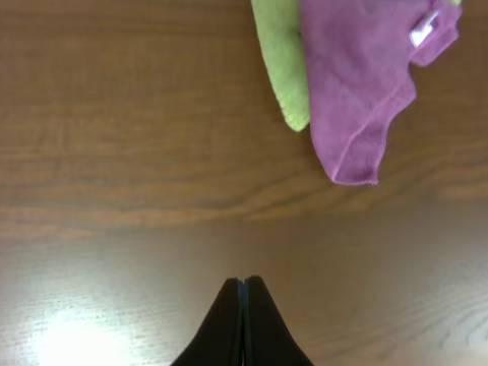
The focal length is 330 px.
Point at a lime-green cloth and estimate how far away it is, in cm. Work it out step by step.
Position in the image: (283, 63)
Opposite edges: (266, 67), (305, 62)
Size in the image = √((305 − 266)² + (67 − 62)²) = 39 px
True size ≈ 3.7 cm
Depth = focal length × true size ÷ size in the image = 330 × 3.7 ÷ 39 = 31.3 cm
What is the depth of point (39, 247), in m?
0.315
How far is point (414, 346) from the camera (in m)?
0.391
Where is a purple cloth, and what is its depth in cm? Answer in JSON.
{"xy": [365, 81], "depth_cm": 30.9}
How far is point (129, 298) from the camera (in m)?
0.332
